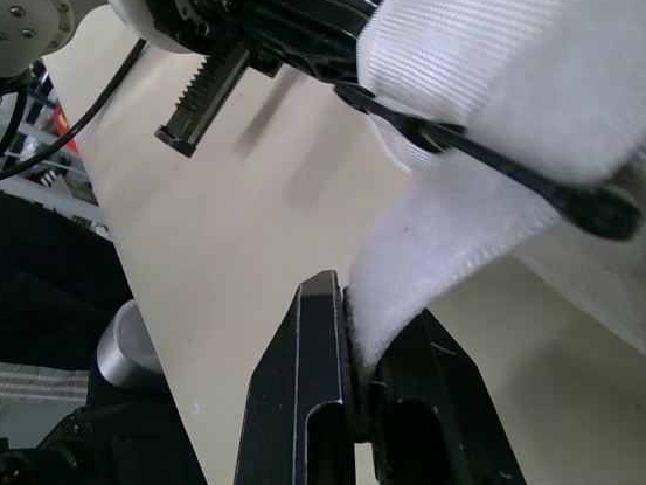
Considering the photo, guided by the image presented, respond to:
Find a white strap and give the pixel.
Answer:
(459, 257)

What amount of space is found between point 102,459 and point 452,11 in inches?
12.09

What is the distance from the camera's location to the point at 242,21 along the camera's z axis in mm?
129

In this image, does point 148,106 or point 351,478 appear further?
point 148,106

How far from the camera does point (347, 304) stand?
75mm

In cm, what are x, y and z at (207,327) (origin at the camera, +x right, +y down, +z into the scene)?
(-4.9, 3.6, 18.9)

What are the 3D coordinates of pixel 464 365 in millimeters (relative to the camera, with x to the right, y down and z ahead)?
(21, 18, 66)

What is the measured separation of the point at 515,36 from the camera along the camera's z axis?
7.0cm

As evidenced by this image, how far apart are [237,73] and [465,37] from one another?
0.298ft

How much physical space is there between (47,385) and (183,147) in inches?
28.83

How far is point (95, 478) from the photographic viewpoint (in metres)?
0.265

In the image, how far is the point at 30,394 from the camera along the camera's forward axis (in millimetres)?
696

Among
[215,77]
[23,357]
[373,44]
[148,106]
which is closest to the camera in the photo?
[373,44]

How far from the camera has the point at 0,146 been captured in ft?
0.889

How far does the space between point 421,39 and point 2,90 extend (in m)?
0.227

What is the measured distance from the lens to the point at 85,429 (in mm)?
293

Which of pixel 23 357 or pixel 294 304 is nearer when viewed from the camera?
pixel 294 304

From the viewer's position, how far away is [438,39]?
0.270 ft
